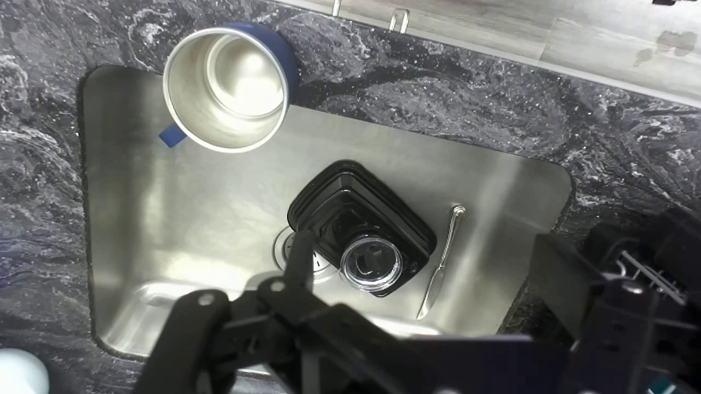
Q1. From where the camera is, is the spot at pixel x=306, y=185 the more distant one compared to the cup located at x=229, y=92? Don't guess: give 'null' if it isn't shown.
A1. Yes

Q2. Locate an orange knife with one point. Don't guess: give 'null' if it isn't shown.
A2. null

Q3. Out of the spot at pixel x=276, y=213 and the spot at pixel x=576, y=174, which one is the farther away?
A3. The spot at pixel x=276, y=213

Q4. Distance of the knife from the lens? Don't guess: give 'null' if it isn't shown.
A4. Approx. 63.5 centimeters

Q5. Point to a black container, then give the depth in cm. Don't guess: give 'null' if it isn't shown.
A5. x=361, y=213, 55.9 centimeters

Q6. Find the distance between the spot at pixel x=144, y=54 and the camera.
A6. Approx. 37.2 centimeters

